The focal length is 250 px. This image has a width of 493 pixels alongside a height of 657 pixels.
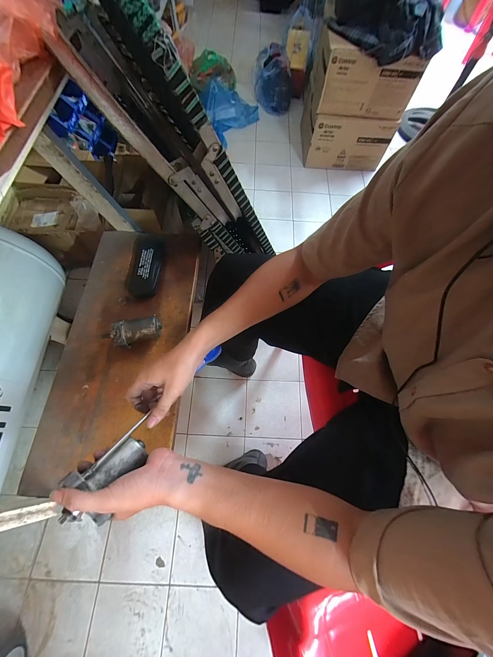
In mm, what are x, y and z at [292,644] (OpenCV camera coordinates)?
(70, 480, 380)

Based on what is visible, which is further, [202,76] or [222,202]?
[202,76]

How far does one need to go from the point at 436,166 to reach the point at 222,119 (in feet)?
5.411

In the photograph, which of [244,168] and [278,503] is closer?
[278,503]

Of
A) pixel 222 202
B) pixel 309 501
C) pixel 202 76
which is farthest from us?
pixel 202 76

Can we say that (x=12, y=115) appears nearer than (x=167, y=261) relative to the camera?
Yes

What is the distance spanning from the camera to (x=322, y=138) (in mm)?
1173

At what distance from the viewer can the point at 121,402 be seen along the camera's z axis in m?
0.519

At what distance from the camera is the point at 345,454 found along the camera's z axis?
16.52 inches

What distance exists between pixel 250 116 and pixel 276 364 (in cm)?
143.6

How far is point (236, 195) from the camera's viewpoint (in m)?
0.539

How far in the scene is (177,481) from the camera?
30.4 centimetres

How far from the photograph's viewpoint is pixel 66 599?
0.685 m

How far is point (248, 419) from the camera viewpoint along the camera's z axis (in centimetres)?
88.6

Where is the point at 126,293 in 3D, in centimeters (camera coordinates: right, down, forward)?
(-29.1, -8.5, 60.5)

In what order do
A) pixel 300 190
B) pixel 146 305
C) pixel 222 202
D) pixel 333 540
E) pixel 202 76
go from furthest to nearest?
pixel 202 76 → pixel 300 190 → pixel 146 305 → pixel 222 202 → pixel 333 540

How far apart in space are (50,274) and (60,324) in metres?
0.181

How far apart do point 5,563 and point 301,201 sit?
1701 mm

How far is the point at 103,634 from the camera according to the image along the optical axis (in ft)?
2.186

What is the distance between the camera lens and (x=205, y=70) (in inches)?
56.88

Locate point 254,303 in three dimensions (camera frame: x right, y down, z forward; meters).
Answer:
(0.012, -0.040, 0.403)

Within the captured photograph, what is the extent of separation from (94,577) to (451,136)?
1.159 meters

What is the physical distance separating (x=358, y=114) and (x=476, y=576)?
4.767 ft
